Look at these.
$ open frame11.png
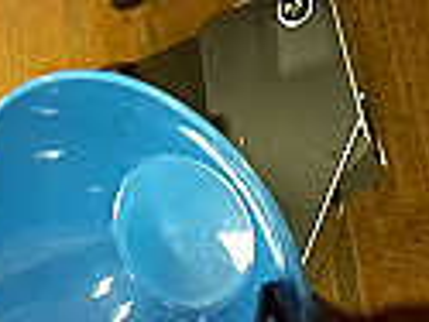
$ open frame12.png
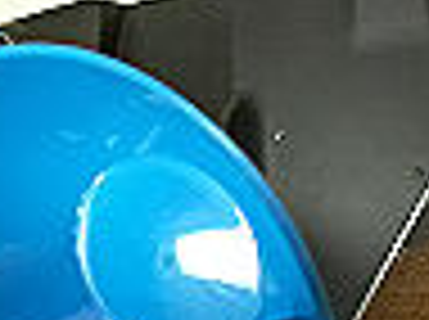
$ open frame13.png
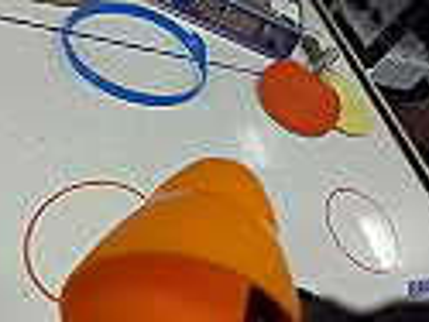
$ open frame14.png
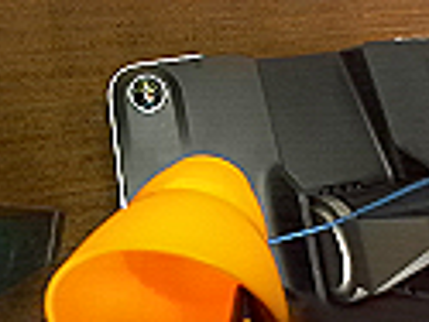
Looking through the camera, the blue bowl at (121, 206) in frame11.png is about 19.9 cm away.
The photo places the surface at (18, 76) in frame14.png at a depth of 66.3 cm.
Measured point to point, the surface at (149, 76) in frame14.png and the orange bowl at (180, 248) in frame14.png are 39.5 cm apart.
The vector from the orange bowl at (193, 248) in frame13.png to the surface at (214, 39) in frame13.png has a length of 51.8 cm.
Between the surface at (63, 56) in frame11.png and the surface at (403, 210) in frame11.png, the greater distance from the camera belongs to the surface at (63, 56) in frame11.png.
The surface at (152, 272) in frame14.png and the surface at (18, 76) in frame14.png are 69.7 cm apart.
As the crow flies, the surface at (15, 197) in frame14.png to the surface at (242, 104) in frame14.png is 53.9 cm.
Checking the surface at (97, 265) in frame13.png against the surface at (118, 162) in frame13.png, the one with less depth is the surface at (97, 265) in frame13.png.
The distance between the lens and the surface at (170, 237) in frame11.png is 18.8 cm.
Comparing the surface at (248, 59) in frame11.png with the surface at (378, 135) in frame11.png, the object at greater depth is the surface at (378, 135) in frame11.png.
